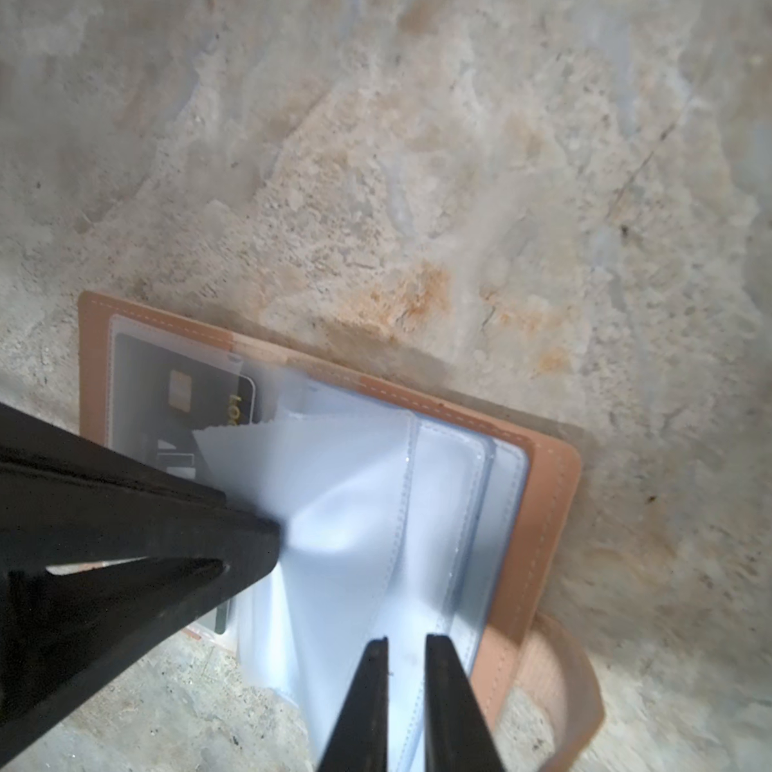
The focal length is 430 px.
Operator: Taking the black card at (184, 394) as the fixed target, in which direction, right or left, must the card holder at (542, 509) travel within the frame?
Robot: Left.
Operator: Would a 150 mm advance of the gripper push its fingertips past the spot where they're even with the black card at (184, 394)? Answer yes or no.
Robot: Yes.
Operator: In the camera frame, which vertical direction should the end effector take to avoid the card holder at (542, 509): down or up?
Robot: Down.
